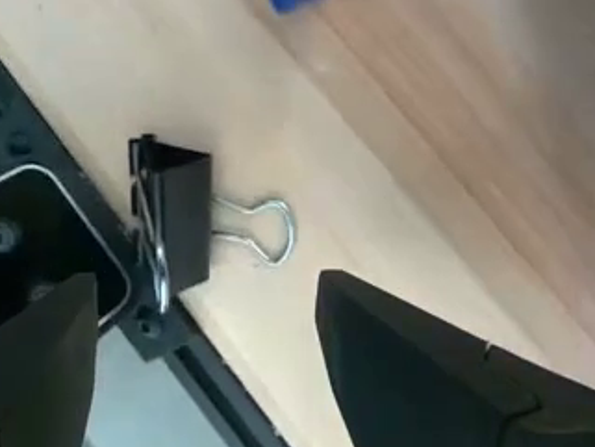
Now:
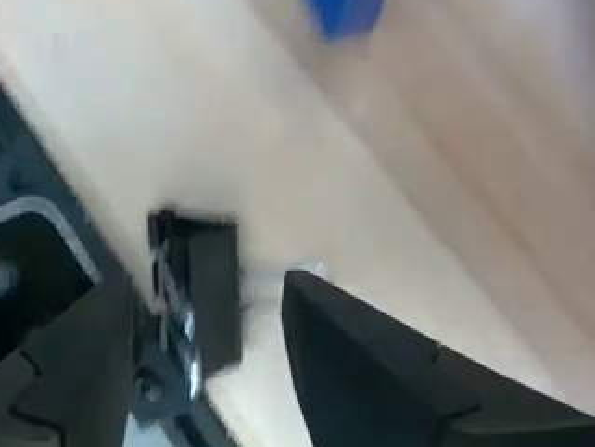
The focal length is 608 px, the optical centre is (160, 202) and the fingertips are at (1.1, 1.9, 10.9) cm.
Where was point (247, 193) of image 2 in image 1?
[220, 131]
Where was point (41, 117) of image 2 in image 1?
[26, 73]
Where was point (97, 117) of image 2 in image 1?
[81, 76]
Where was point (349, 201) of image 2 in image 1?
[314, 145]
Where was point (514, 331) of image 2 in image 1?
[476, 277]
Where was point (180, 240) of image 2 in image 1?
[156, 172]
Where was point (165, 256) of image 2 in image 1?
[143, 182]
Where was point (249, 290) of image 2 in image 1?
[220, 217]
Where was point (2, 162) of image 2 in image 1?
[0, 127]
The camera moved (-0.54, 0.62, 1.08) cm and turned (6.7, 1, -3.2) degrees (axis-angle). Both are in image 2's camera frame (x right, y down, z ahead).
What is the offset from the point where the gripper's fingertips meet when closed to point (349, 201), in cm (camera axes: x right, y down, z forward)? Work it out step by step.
In image 1: (314, 145)
Lens distortion: small
With the camera's turn undone = (314, 145) rotated by (-6.7, -1, 3.2) degrees = (303, 225)
Shift in x = 303 − 349 = -46 px
Pixels from centre = 303 − 160 = 143 px
Depth = (focal length × move right − pixels from centre × move ahead) ÷ shift = (608 × (-0.54) − 143 × 1.08) ÷ (-46) = (-328.32 − 154.44) ÷ (-46) = -482.76 ÷ (-46) = 10.5 cm
Right of the camera = (x − centre x) × depth ÷ focal length = (349 − 160) × 10.5 ÷ 608 = 3.3 cm
Down from the camera = (y − centre y) × depth ÷ focal length = (201 − 202) × 10.5 ÷ 608 = 0.0 cm
Offset = (right, down, depth) − fingertips = (3.3, 0.0, 10.5) − (1.1, 1.9, 10.9) = (2.2, -1.9, -0.4) cm
Is that point where the fingertips would close? no
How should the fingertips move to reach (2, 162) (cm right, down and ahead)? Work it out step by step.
In image 1: (0, 127)
Lens distortion: small
With the camera's turn undone = (0, 127) rotated by (-6.7, -1, 3.2) degrees = (-8, 189)
Shift in y = 189 − 162 = 27 px
Pixels from centre = 189 − 202 = -13 px
Depth = (focal length × move down − pixels from centre × move ahead) ÷ shift = (608 × 0.62 − (-13) × 1.08) ÷ 27 = (376.96 − (-14.04)) ÷ 27 = 391 ÷ 27 = 14.5 cm
Right of the camera = (x − centre x) × depth ÷ focal length = (2 − 160) × 14.5 ÷ 608 = -3.8 cm
Down from the camera = (y − centre y) × depth ÷ focal length = (162 − 202) × 14.5 ÷ 608 = -1.0 cm
Offset = (right, down, depth) − fingertips = (-3.8, -1.0, 14.5) − (1.1, 1.9, 10.9) = (-4.9, -2.9, 3.6) cm
Is that point where the fingertips would close? no
